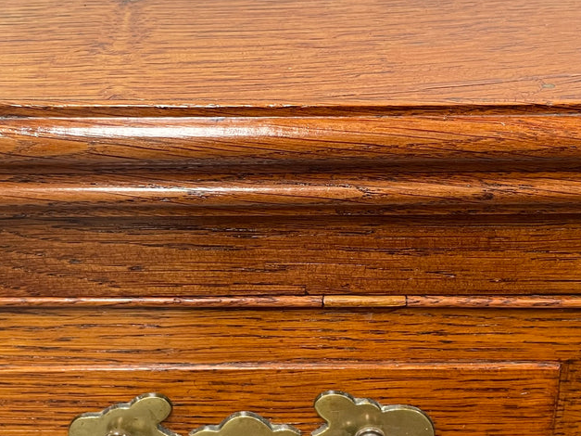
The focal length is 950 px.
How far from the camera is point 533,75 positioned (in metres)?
0.30

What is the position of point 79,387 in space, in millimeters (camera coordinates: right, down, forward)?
(-78, 62, 349)

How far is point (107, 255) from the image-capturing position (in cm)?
32

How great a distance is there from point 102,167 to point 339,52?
9 centimetres

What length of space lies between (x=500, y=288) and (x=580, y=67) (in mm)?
79

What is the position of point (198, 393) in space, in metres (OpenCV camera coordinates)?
(-0.03, 0.06, 0.35)

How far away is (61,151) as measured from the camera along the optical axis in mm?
280

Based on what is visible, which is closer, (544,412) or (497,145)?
(497,145)

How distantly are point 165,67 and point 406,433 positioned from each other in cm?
16

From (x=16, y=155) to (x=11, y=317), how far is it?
79mm

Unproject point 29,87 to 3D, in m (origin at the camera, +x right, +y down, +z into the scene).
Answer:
(-0.08, -0.04, 0.29)

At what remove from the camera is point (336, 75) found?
303 mm

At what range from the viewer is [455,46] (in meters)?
0.32

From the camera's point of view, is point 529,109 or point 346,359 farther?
point 346,359

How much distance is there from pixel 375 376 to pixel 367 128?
11 cm

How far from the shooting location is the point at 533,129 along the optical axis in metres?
0.28

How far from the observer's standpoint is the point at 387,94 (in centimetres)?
29

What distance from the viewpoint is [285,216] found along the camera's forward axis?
313 millimetres

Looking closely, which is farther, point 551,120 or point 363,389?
point 363,389

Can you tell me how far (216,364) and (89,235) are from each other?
0.23 feet

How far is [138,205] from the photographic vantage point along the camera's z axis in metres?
0.30
